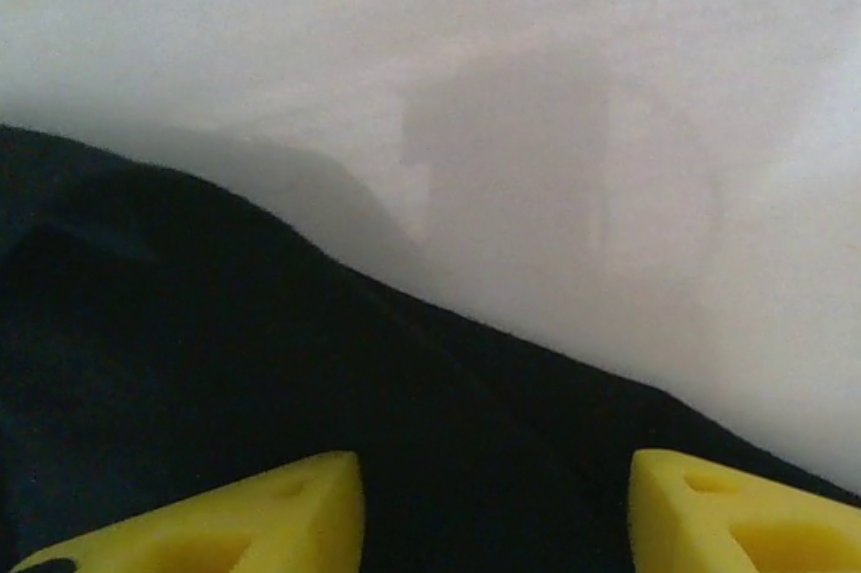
How far do I need to slide sideways to line up with the black cloth near (145, 345) (centimetres)? A rough figure will do. Spell it out.

five centimetres to the left

From what the wrist cam shows, up or down to be dead-on the black cloth near (145, 345)?

up

